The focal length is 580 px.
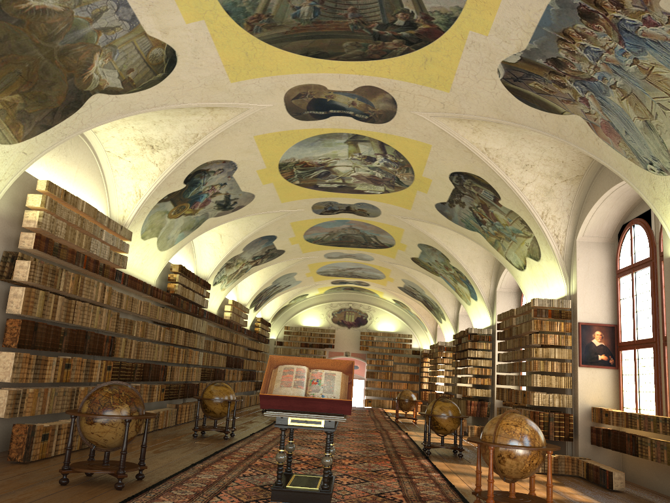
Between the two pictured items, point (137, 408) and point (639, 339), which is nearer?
point (137, 408)

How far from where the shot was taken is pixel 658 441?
392 inches

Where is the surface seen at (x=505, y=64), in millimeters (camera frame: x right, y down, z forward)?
(2806, -3267, 9551)

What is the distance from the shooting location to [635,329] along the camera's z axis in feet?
40.3

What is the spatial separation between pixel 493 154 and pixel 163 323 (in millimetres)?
10642

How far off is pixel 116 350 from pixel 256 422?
7715mm

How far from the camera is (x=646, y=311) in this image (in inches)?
467

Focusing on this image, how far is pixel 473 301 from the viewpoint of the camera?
2310 cm

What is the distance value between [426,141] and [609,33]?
234 inches

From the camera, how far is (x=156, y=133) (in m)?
13.0

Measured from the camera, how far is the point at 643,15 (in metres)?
7.14

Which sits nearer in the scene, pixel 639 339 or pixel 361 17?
pixel 361 17

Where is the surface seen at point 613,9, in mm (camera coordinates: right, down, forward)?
(3532, -3214, 7359)

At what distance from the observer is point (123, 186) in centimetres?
1400

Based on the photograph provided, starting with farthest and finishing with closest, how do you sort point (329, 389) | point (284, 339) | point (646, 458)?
point (284, 339) > point (646, 458) > point (329, 389)

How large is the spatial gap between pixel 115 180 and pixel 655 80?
37.3 feet

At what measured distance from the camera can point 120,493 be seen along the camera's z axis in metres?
7.76

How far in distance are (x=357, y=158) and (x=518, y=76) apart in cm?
636

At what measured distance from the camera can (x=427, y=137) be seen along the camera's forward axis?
13.3 meters

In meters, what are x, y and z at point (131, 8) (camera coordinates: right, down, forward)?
(-3.03, -3.77, 8.61)

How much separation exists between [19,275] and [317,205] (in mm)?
11249

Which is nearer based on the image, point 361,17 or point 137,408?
point 137,408

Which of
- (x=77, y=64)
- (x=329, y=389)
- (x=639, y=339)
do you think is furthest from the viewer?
(x=639, y=339)
